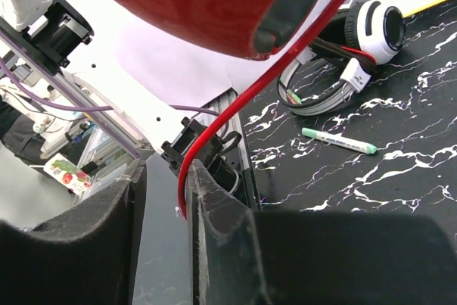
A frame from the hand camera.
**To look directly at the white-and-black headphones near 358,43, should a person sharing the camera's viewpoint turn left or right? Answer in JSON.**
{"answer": "right"}

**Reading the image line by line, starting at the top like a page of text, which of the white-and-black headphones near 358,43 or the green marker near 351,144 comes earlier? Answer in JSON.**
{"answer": "the white-and-black headphones"}

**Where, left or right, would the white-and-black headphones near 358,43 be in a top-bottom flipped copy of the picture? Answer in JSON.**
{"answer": "right"}

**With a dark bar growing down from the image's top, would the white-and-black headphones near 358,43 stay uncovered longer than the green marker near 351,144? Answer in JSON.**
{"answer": "no"}

